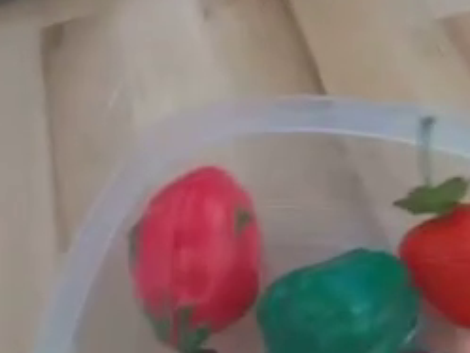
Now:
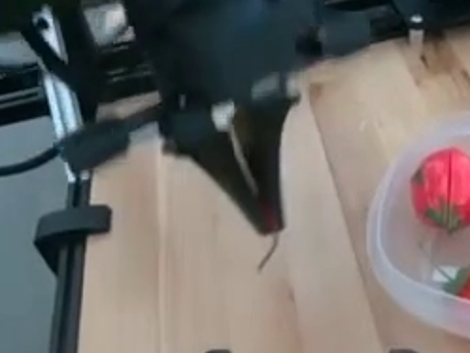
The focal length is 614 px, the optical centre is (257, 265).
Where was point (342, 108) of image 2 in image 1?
[89, 66]
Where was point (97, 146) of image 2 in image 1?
moved
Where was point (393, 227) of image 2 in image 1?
[137, 301]
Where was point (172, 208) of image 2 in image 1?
out of view
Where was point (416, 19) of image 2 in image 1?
out of view
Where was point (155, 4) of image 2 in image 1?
out of view
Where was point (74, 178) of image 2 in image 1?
out of view
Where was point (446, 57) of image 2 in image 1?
out of view
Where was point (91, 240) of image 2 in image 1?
out of view
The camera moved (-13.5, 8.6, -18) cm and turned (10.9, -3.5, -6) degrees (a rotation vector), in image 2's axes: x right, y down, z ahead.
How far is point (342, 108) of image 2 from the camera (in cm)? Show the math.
Same point in image 1: (89, 66)
Lens distortion: small
With the camera's turn undone = (89, 66) rotated by (-10.9, 3.5, 6) degrees = (150, 177)
Disparity in x = 150 - 342 = -192 px
Pixels from centre = 150 - 257 = -107 px
Depth = (focal length * move right - pixels from centre * move ahead) / disparity = (614 * (-13.5) - (-107) * (-18)) / (-192) = (-8289 - 1926) / (-192) = -10215 / (-192) = 53.2 cm
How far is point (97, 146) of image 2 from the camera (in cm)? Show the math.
Same point in image 1: it moved, so can't triangulate
Estimated depth ~ 30.8 cm
